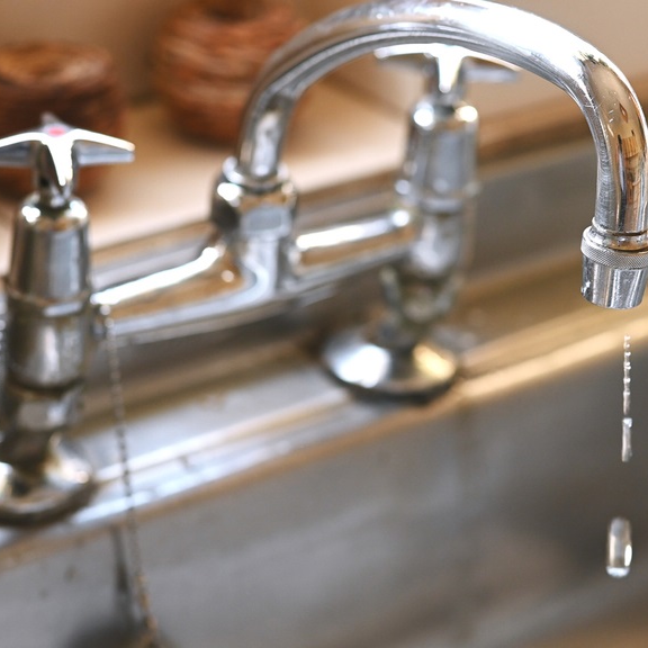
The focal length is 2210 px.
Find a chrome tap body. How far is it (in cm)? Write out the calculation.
Location: (41, 335)
Edges: (20, 519), (65, 125)
Size in pixels = sqrt((65 - 20)^2 + (519 - 125)^2) = 397 px
True size: about 15.6 cm
Depth = focal length * true size / size in pixels = 2210 * 15.6 / 397 = 86.8 cm
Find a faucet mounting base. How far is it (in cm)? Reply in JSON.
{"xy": [17, 482], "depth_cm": 89.8}
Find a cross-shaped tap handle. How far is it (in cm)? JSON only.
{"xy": [55, 154], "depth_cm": 81.9}
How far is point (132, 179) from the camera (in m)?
1.019
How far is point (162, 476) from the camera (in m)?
0.925
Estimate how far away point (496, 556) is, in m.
1.012
